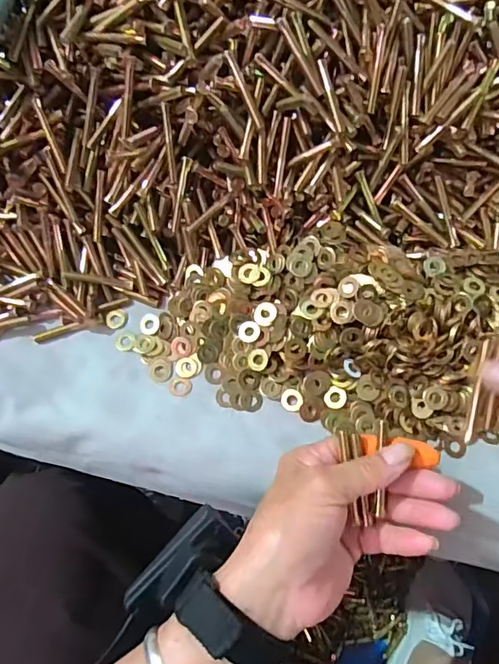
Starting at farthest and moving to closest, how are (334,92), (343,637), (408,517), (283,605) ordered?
(343,637), (334,92), (408,517), (283,605)

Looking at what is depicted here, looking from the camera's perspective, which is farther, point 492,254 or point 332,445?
point 492,254

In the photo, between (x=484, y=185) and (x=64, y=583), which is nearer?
(x=64, y=583)

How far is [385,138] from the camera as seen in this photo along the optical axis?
15.22 inches

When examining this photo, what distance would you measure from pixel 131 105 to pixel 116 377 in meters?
0.208

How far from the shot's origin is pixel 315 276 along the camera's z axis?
39.1 centimetres

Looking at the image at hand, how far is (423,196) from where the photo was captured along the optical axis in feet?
1.334

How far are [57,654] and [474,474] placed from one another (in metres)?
0.322

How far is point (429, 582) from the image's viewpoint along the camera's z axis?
75.8 cm

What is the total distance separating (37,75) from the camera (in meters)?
0.383

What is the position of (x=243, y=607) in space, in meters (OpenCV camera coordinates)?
(-0.003, 0.141, 0.260)

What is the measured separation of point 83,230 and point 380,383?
0.267 m

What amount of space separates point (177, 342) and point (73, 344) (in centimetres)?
8.6

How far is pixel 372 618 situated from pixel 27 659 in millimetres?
551

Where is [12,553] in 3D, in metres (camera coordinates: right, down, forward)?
(-0.175, 0.164, 0.376)

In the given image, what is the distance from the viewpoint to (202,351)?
40.5 cm

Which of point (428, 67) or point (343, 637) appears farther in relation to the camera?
point (343, 637)

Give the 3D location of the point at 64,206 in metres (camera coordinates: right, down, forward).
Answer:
(-0.148, -0.101, 0.410)

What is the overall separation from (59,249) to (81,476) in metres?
0.192

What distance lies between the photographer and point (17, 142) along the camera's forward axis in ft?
1.315

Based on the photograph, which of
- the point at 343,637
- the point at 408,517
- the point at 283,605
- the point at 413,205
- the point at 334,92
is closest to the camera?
the point at 283,605

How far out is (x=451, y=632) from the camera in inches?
27.07

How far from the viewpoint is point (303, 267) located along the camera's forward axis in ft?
1.271
